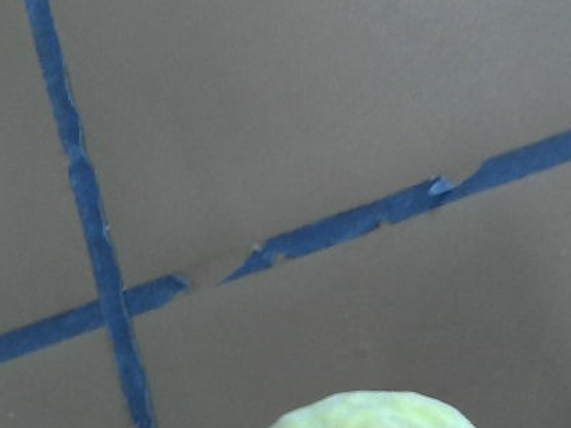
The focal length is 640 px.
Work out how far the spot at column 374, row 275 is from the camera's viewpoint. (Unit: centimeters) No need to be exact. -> 22 centimeters.
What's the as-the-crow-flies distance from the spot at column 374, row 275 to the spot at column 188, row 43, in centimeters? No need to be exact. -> 11 centimeters.
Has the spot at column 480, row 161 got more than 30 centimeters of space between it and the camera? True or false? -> False.
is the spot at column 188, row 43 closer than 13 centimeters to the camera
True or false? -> False.
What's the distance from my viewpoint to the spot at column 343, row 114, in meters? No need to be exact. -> 0.23 meters.
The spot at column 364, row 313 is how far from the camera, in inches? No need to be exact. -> 9 inches.
